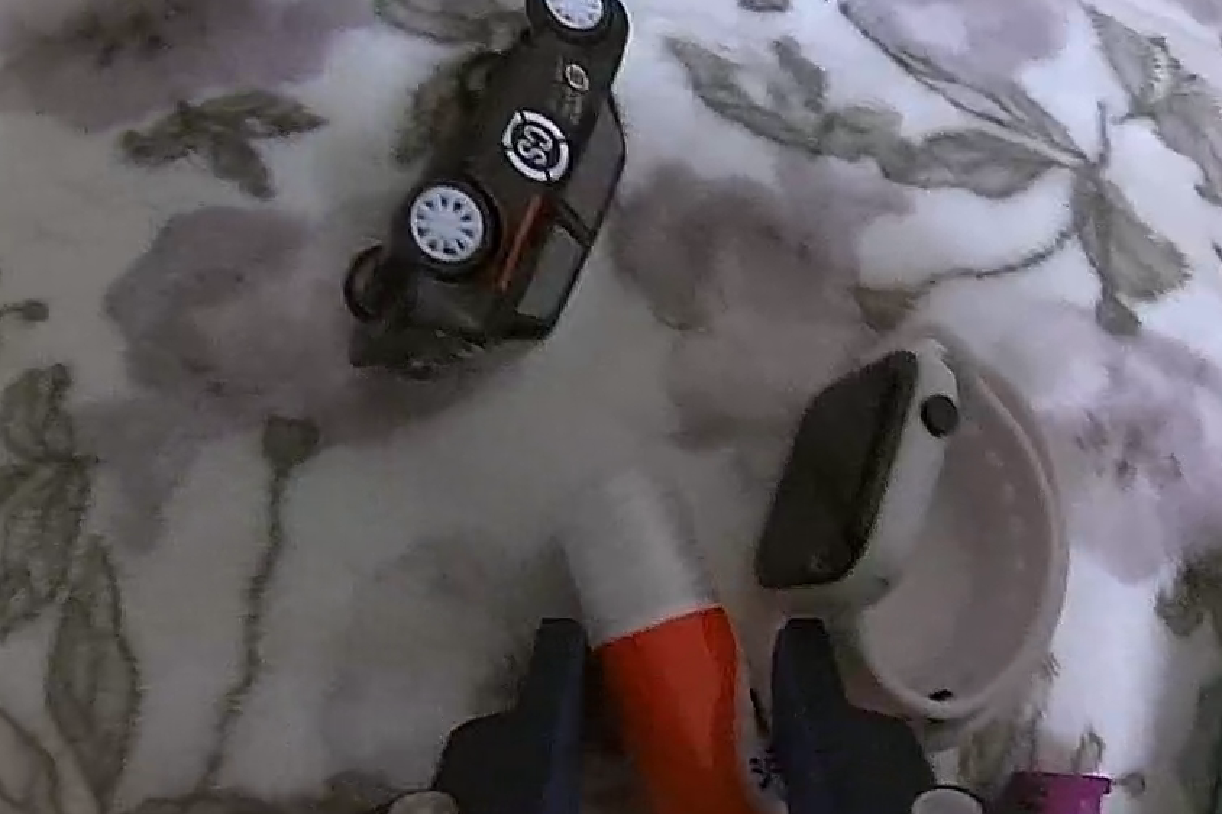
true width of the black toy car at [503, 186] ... 1.0 inches.
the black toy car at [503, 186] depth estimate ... 4.5 inches.
